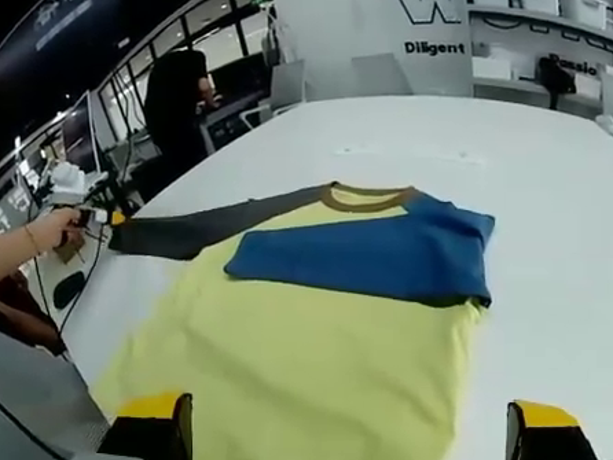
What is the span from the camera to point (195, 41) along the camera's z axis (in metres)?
3.465

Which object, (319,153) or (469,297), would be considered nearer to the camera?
(469,297)

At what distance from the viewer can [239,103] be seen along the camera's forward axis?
2.309 metres

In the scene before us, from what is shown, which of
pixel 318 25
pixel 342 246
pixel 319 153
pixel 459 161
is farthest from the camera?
pixel 318 25

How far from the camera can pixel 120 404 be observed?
0.218 m

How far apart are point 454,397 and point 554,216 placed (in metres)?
0.287

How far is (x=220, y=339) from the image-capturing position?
0.258 meters

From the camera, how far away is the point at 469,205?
33.4cm

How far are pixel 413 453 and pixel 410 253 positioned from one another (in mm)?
190

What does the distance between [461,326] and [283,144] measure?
0.632m

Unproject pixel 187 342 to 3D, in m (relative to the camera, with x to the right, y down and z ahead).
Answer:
(-0.126, 0.111, 0.265)

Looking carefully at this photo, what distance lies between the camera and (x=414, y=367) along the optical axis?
0.608 ft

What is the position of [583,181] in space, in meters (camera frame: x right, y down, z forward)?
(0.459, -0.106, 0.319)

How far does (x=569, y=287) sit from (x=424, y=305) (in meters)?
0.157

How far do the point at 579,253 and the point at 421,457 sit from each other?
0.279m

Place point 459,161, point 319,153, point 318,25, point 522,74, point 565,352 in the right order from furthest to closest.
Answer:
point 318,25
point 522,74
point 319,153
point 459,161
point 565,352

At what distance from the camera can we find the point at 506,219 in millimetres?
294

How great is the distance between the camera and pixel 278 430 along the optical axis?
172 millimetres

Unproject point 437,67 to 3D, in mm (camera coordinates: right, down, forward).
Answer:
(1089, -1493, 2098)

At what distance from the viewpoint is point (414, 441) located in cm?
14.0

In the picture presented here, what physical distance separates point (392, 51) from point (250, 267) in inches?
103.65

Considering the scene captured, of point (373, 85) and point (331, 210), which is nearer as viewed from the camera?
point (331, 210)

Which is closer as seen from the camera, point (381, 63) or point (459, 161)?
point (459, 161)
